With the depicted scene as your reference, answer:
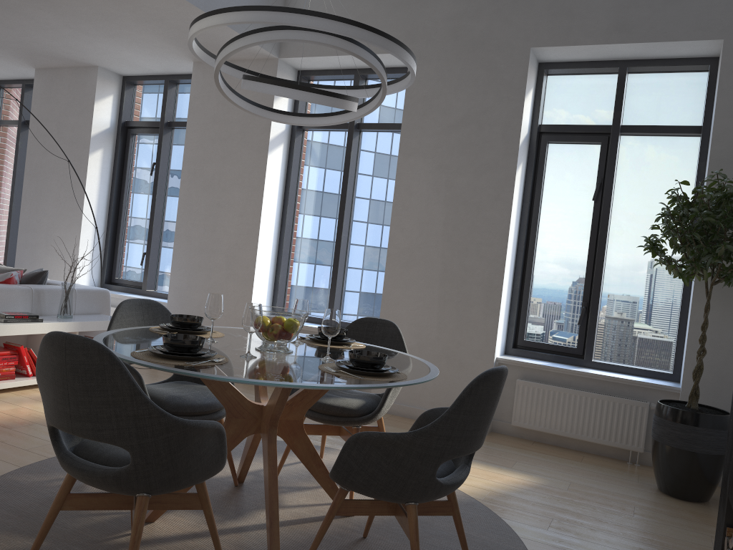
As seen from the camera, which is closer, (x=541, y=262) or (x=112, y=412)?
(x=112, y=412)

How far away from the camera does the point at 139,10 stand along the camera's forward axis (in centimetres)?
502

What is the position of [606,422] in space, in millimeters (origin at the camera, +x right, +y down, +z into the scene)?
(1737, 1064, 4591)

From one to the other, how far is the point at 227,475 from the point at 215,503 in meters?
0.39

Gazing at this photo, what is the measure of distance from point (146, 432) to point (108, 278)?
5.72 meters

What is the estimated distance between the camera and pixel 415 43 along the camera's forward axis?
5274 millimetres

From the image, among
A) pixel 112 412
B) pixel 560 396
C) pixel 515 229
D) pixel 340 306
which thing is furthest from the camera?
pixel 340 306

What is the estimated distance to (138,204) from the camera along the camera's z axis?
713 cm

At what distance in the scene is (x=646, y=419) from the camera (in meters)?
4.48

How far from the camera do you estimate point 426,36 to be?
17.2 feet

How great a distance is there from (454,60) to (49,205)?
4759 millimetres

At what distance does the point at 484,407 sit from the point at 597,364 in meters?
3.02

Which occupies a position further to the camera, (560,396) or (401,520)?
(560,396)

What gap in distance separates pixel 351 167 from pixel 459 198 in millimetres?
1281

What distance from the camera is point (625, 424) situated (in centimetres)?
454

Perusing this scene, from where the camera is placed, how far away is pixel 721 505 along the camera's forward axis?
2.65 m

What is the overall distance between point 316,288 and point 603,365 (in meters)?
2.68

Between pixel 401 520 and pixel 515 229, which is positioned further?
pixel 515 229

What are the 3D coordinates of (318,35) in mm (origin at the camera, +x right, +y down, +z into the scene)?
(-185, -932, 2472)

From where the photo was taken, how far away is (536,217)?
5.22 meters

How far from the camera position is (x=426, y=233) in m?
5.17

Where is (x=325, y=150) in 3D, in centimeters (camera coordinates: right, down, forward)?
(-40, -121, 614)

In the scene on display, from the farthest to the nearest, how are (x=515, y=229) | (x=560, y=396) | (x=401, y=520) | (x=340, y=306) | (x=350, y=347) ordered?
1. (x=340, y=306)
2. (x=515, y=229)
3. (x=560, y=396)
4. (x=350, y=347)
5. (x=401, y=520)
